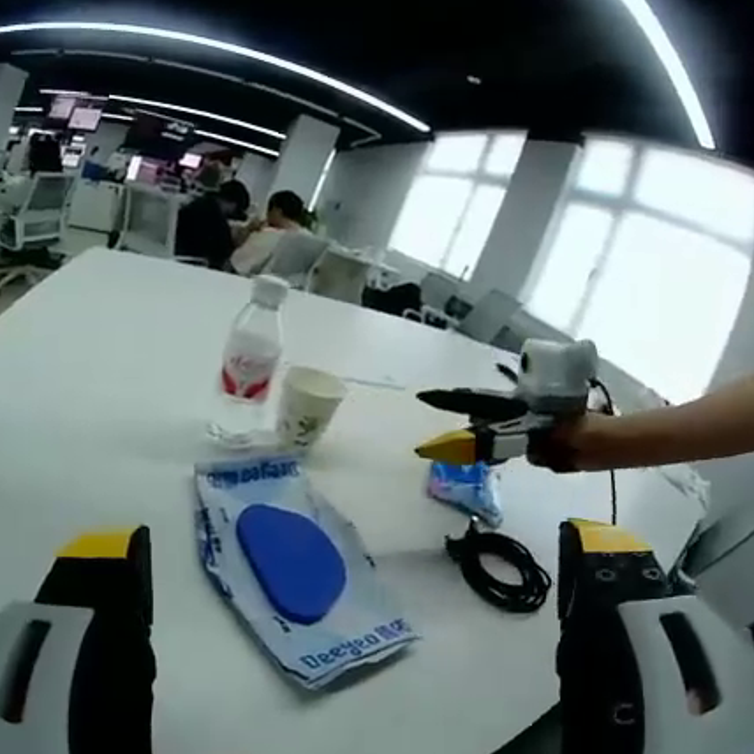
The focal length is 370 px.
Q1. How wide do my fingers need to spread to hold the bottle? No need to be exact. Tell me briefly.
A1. 2 inches or so.

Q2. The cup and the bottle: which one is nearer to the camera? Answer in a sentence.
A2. The bottle is nearer.

